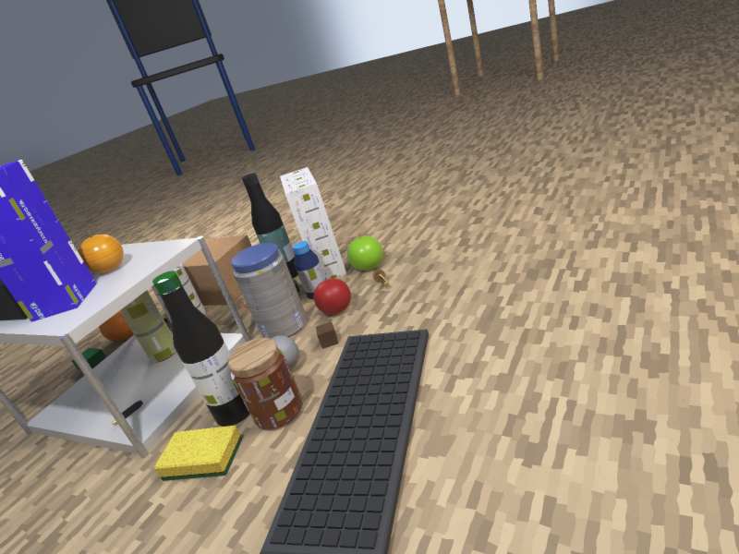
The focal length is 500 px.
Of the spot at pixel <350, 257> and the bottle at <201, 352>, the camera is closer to the bottle at <201, 352>.
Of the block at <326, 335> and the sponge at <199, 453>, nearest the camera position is the sponge.
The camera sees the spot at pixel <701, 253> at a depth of 0.76m.
